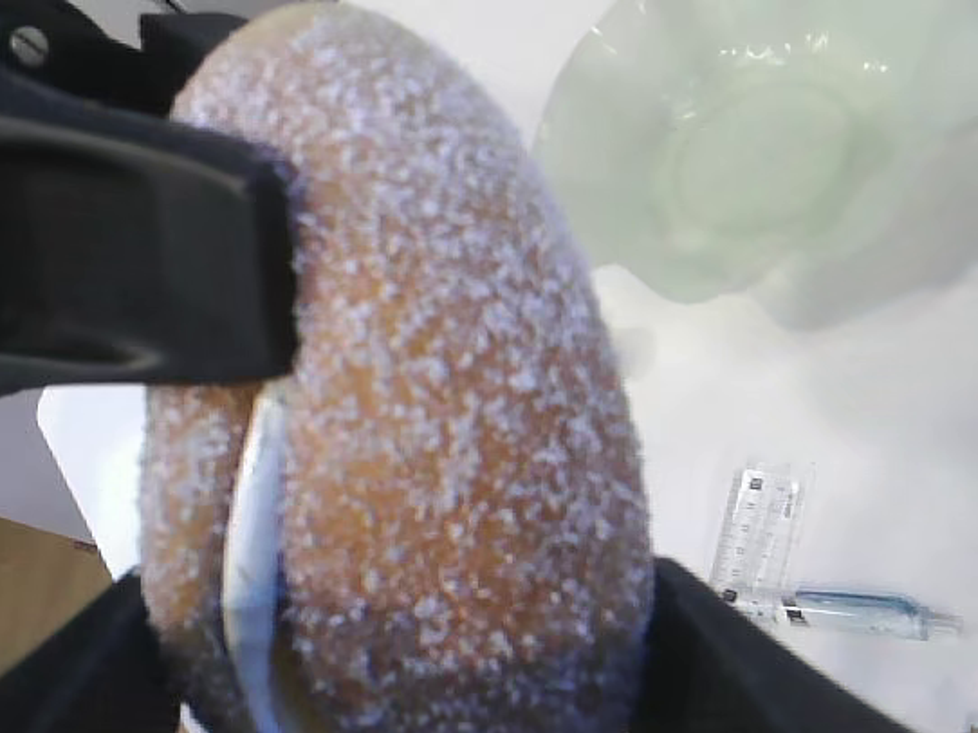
Length of the ruler? No need to be exact. 6 centimeters
What's the depth to the ruler? No need to be exact. 40 centimeters
